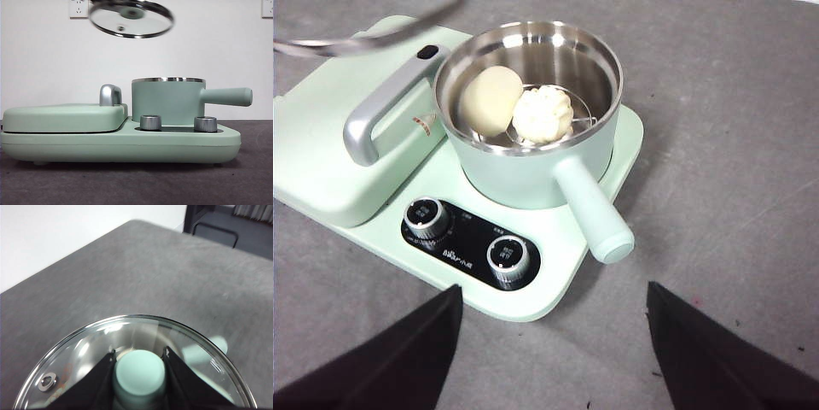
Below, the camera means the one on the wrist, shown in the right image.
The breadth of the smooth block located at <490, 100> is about 6.4 cm.
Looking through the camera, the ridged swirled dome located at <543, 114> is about 33.2 cm away.
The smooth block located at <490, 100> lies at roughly 33.6 cm from the camera.
